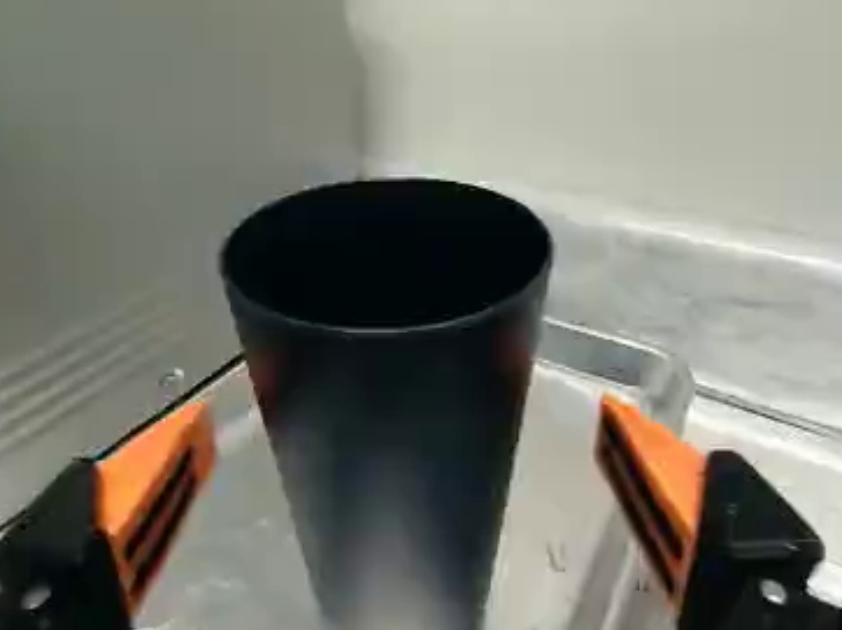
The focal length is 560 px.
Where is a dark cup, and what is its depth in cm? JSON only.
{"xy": [387, 298], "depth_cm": 19.8}
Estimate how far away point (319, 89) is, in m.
0.328
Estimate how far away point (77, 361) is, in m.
0.246
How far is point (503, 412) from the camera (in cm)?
14.2
